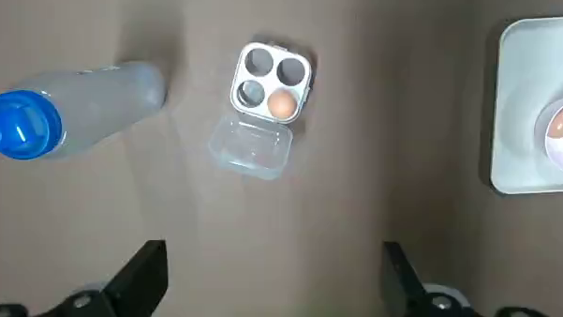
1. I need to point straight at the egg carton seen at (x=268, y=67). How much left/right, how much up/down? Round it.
2 inches to the left, 4 inches up.
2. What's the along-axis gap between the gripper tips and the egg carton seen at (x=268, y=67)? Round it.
Roughly 15 inches.
